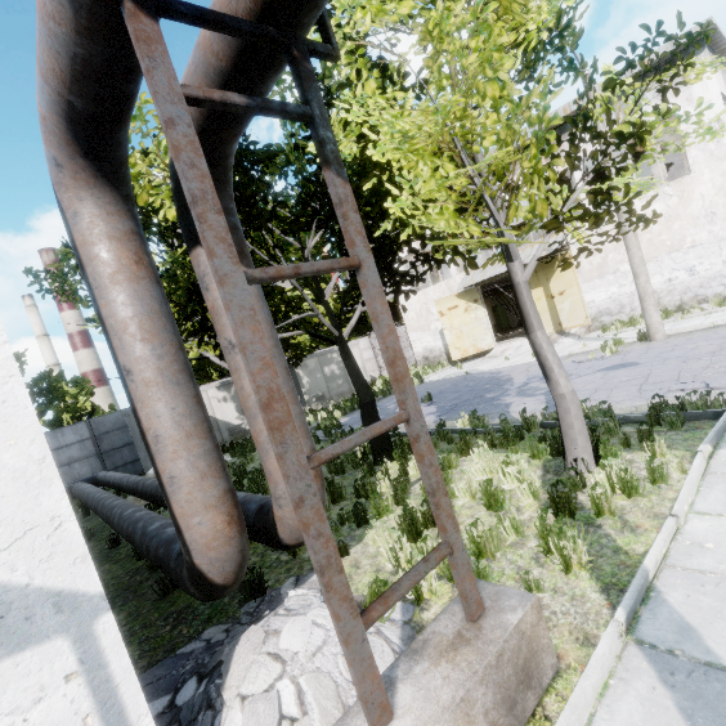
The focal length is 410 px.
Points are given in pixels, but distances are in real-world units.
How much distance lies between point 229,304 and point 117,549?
10347 mm

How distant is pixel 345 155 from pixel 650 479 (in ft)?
21.8

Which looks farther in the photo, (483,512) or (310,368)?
(310,368)

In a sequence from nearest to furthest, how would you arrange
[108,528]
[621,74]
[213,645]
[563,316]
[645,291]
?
1. [213,645]
2. [621,74]
3. [108,528]
4. [645,291]
5. [563,316]

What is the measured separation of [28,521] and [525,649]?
333 cm

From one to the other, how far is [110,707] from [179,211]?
3.96 meters

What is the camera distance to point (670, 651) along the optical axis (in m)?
2.85

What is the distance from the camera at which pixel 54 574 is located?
2.45 meters

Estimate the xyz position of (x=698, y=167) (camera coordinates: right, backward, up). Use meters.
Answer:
(13.40, -17.00, 7.74)

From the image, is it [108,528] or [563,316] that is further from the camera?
[563,316]

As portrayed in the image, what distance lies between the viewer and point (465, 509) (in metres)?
6.05

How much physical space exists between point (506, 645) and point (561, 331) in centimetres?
2222

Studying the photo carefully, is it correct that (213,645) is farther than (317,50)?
Yes

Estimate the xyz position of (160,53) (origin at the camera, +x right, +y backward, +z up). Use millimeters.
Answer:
(-1053, -2201, 1597)

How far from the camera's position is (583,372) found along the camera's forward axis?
41.3ft

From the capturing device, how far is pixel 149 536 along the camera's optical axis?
5.39 meters

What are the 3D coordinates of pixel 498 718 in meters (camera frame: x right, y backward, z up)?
(0.85, -2.49, -2.24)

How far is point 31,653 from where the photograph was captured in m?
2.31

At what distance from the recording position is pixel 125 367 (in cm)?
342

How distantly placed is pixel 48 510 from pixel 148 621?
4355 millimetres

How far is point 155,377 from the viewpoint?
342 centimetres

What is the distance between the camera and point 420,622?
12.9ft

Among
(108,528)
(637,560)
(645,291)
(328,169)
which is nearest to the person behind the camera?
(328,169)
